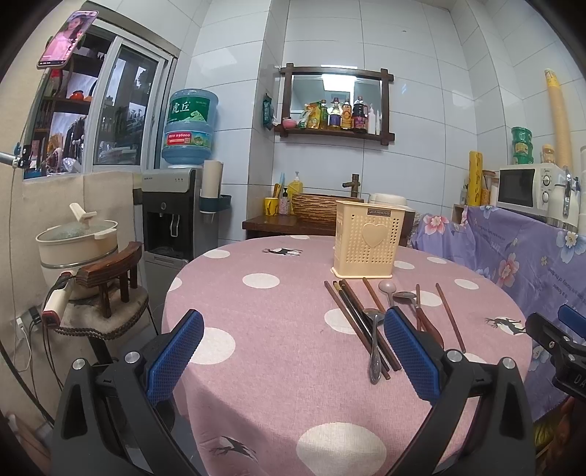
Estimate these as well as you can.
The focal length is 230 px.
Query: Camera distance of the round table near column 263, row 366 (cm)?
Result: 20.9cm
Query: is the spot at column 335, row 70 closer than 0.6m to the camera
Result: no
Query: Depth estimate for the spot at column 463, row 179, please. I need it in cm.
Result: 120.1cm
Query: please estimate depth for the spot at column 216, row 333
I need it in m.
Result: 0.254m
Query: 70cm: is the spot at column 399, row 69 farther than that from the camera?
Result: yes
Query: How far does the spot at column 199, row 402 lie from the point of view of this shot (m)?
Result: 0.152m
